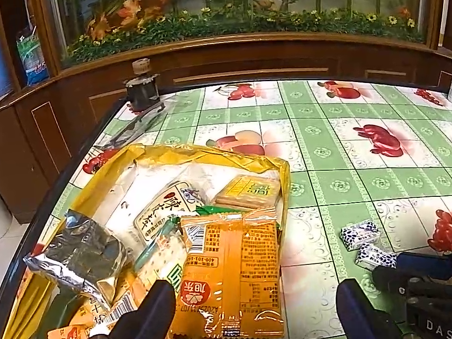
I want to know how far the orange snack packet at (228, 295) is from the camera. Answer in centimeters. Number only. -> 15.9
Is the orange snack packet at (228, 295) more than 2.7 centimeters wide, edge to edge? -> yes
